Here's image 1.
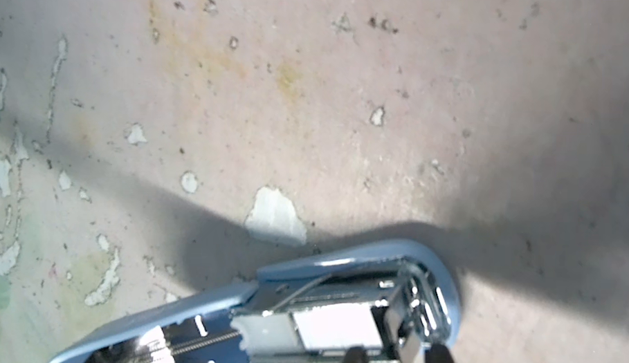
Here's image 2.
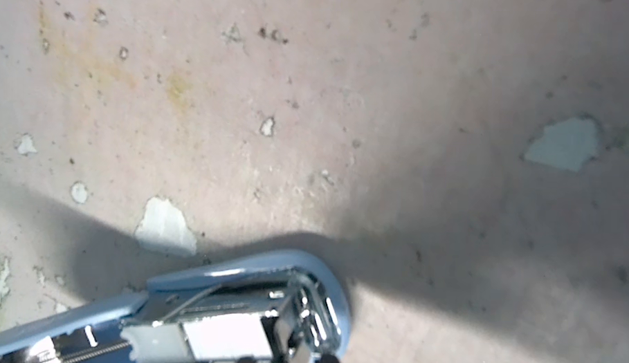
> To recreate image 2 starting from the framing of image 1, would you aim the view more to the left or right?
Right.
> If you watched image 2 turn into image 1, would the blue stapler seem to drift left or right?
Right.
